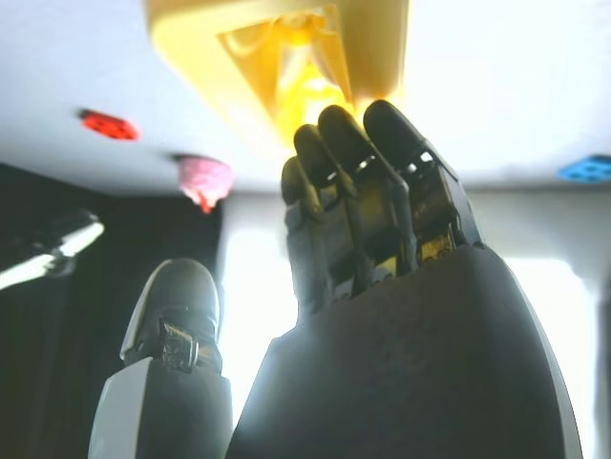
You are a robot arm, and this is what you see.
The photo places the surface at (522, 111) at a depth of 227 mm.
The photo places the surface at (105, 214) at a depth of 629 mm.
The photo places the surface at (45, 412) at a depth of 500 mm.
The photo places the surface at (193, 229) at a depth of 576 mm.
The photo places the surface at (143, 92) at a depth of 246 mm.
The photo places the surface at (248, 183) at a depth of 464 mm.
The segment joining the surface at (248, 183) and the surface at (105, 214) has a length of 373 mm.
